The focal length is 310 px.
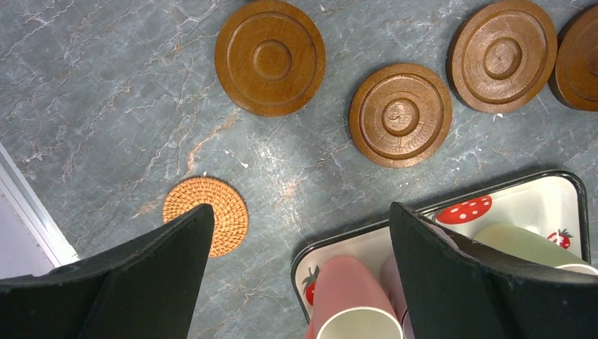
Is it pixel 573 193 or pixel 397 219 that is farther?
pixel 573 193

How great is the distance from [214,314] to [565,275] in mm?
405

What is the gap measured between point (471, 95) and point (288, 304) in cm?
32.5

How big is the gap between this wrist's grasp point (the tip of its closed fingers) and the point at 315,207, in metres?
0.208

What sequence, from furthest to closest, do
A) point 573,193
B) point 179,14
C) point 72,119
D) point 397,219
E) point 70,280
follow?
1. point 573,193
2. point 72,119
3. point 179,14
4. point 397,219
5. point 70,280

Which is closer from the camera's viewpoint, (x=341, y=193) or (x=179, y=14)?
(x=179, y=14)

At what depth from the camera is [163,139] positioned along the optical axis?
327mm

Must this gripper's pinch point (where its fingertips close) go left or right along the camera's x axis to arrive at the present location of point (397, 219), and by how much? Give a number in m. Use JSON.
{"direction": "right", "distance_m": 0.043}

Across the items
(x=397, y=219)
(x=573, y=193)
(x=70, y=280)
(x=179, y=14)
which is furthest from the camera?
(x=573, y=193)

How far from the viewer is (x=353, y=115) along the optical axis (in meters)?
0.317

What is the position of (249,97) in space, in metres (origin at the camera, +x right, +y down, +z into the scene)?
(-0.055, -0.074, 0.309)

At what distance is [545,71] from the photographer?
0.312 metres

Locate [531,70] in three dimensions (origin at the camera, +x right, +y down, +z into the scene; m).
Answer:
(0.235, -0.103, 0.312)

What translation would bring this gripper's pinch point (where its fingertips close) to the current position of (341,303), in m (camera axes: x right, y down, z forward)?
(0.037, 0.103, 0.130)

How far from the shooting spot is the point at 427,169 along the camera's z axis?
0.348 meters

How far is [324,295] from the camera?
12.05 inches

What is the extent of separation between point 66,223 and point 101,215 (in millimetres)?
43

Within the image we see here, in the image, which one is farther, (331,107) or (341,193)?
(341,193)

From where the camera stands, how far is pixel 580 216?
35.5cm

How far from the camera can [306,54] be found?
30.0 centimetres

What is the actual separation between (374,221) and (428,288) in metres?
0.265

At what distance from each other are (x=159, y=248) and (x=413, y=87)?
0.958ft

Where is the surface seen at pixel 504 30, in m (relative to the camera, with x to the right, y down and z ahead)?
(0.200, -0.140, 0.300)

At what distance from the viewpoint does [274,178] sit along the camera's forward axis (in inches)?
13.53

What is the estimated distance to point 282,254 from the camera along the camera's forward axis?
1.218 ft

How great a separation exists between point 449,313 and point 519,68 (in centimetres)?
32.3

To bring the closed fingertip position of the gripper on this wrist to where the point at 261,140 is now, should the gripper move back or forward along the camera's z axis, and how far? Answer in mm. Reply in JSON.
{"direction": "forward", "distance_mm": 182}
